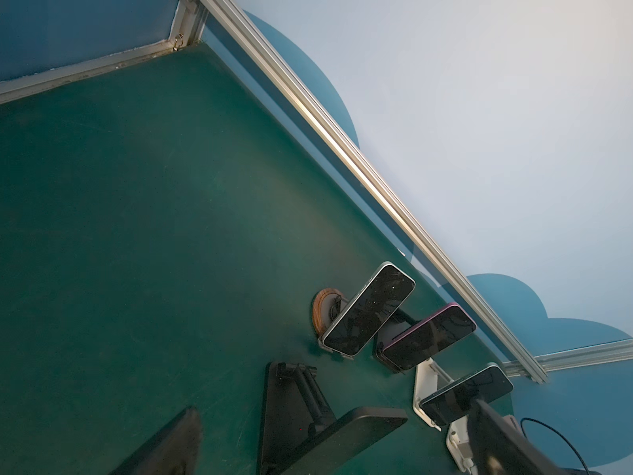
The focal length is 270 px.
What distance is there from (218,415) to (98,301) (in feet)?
0.49

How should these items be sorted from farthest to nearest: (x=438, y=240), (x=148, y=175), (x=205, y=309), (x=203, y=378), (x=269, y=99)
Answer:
1. (x=438, y=240)
2. (x=269, y=99)
3. (x=148, y=175)
4. (x=205, y=309)
5. (x=203, y=378)

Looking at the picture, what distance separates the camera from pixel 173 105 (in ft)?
1.29

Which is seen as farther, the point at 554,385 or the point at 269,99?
the point at 554,385

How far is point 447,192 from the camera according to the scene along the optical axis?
0.53 metres

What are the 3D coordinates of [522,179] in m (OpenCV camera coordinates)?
(0.384, -0.100, 0.471)

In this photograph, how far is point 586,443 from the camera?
1.876ft

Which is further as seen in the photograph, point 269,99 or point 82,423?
point 269,99

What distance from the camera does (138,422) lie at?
0.23m

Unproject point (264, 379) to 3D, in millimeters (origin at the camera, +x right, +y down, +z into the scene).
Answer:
(-59, 155, 308)

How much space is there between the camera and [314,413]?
25.8cm

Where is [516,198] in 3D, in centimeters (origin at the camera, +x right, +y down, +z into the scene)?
(39.2, -7.1, 49.3)

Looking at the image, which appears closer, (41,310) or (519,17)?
(41,310)

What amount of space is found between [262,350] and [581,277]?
696mm

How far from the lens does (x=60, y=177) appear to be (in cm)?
27.4

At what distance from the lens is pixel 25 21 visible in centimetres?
29.7

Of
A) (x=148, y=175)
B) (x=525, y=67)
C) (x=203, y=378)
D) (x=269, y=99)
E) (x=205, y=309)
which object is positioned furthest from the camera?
(x=269, y=99)

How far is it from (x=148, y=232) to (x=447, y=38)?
18.53 inches

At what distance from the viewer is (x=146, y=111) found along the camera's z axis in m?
0.36

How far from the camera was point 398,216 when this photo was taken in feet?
1.79

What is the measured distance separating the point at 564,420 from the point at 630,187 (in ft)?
1.89

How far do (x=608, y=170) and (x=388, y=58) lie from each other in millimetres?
412

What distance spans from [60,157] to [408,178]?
50.8 cm
